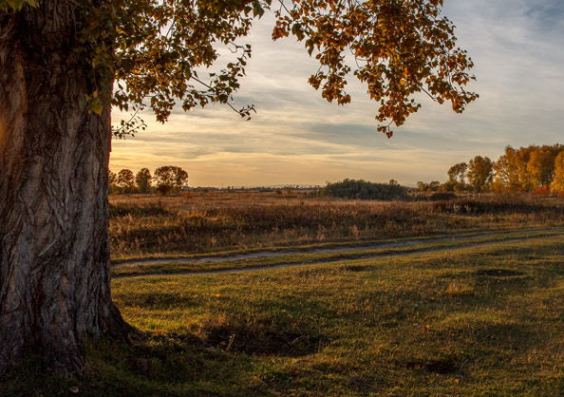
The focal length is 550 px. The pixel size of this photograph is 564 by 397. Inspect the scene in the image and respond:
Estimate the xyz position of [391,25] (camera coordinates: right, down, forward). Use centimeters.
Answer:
(147, -232, 710)

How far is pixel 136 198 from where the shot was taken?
171 ft

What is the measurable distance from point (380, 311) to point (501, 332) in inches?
92.2

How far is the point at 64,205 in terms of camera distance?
22.6ft

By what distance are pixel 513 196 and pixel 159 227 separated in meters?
43.4

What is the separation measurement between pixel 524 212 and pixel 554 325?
3241 cm

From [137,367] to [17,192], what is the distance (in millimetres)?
2612

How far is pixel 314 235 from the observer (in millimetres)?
25819

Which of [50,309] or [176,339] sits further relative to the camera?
[176,339]

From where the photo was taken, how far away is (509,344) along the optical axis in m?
9.12

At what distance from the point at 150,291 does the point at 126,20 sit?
7.50 meters

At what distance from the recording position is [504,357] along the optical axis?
8.53 metres

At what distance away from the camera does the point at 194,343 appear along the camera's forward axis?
28.1 feet

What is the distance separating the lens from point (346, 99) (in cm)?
783

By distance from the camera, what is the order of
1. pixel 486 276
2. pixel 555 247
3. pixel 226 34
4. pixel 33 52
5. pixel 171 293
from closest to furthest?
pixel 33 52 → pixel 226 34 → pixel 171 293 → pixel 486 276 → pixel 555 247

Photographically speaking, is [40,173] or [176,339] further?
[176,339]

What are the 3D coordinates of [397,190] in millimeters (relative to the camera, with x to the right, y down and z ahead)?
(16579, -1262, 77334)

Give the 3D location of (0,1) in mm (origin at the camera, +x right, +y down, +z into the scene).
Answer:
(-2555, -1809, 5076)

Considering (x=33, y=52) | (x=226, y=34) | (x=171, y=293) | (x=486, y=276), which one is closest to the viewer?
(x=33, y=52)

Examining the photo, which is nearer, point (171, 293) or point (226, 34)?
point (226, 34)

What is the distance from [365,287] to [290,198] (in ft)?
182

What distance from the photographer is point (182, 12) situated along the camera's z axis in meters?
8.16

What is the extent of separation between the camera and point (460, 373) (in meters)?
7.91
